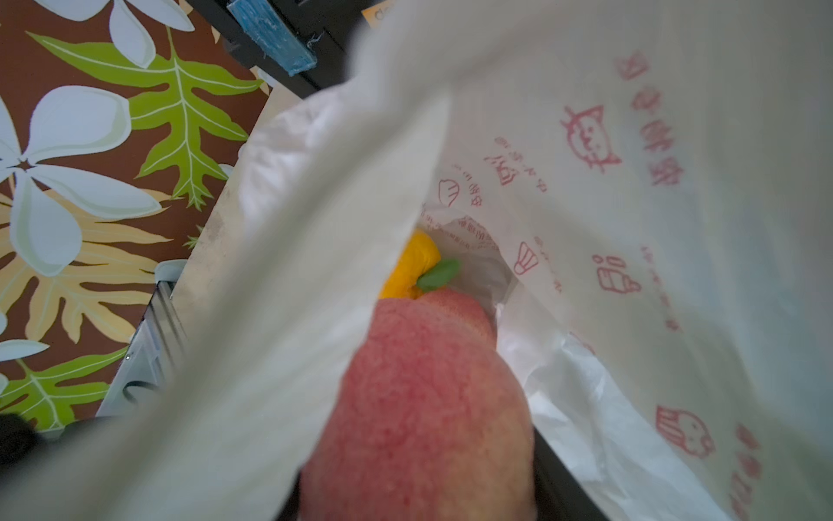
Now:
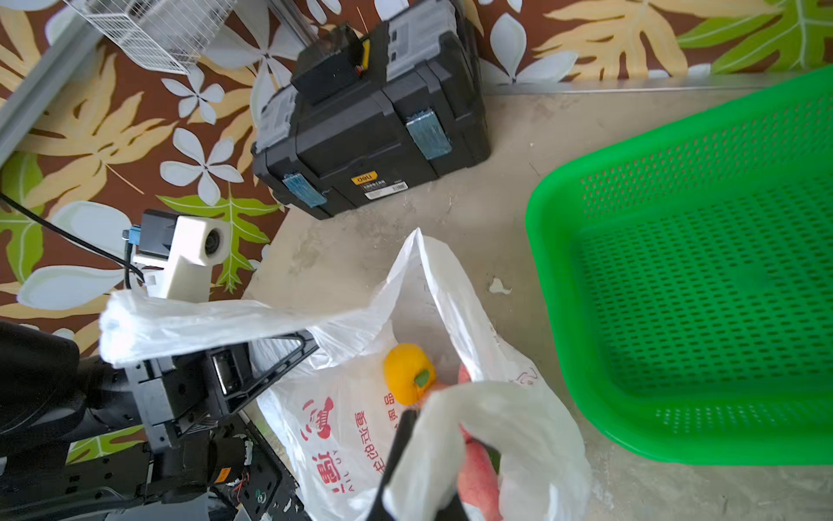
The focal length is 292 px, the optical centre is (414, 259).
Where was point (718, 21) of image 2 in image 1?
out of view
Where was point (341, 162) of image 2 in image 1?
out of view
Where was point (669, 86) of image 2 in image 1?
out of view
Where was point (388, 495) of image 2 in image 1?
moved
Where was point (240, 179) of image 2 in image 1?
[187, 24]
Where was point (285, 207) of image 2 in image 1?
[268, 85]
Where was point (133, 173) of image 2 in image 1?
out of view
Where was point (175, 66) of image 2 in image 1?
out of view
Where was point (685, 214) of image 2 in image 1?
out of view
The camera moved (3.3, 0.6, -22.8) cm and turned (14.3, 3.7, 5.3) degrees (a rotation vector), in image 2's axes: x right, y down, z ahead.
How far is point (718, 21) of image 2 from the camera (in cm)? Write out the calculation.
Match in image 1: out of view, so can't triangulate
Estimated depth ≈ 35.4 cm
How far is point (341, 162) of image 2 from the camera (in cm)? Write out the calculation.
Match in image 1: out of view, so can't triangulate
Estimated depth ≈ 49.0 cm
